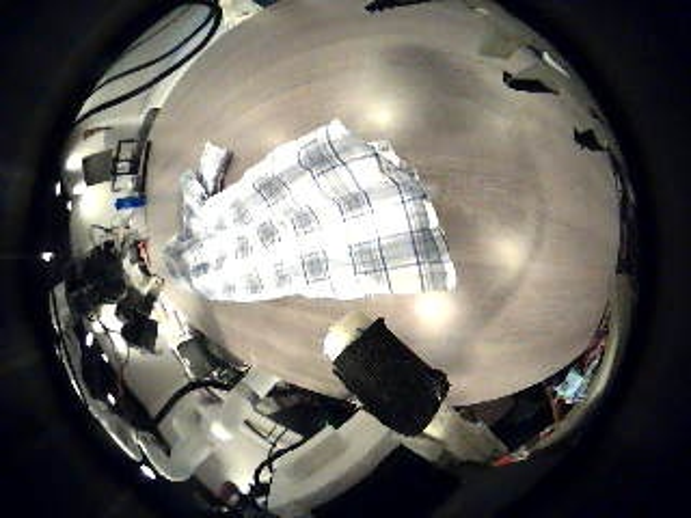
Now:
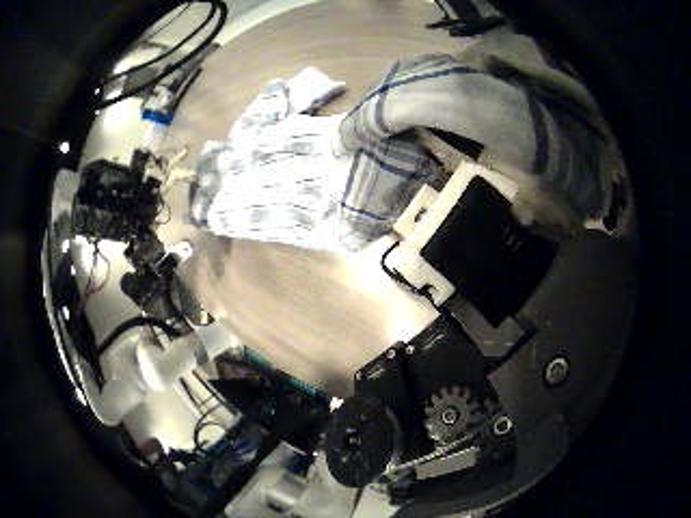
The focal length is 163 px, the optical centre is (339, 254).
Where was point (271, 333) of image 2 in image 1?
[300, 368]
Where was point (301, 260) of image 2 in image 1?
[298, 311]
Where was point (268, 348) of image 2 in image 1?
[303, 379]
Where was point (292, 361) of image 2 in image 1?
[325, 384]
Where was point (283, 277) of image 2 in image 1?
[291, 326]
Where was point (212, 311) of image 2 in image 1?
[249, 360]
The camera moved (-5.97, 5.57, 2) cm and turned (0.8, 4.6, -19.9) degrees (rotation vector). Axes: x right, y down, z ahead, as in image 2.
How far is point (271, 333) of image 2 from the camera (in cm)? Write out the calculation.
In image 1: (300, 368)
Lens distortion: too large to triangulate
Depth ≈ 26.6 cm
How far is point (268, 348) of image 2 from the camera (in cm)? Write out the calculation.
In image 1: (303, 379)
Lens distortion: too large to triangulate
Depth ≈ 27.6 cm
